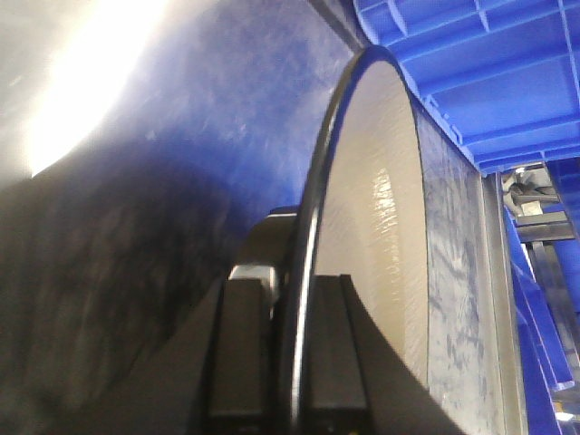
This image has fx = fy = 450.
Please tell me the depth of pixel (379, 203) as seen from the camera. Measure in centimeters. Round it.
22 centimeters.
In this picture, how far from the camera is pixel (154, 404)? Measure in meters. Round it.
0.06 meters.
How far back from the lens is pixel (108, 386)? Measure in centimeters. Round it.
15 centimeters.
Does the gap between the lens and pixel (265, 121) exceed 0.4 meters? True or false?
False.
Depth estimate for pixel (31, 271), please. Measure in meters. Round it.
0.13 meters.
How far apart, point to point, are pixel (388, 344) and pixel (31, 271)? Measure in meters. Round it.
0.10 meters.
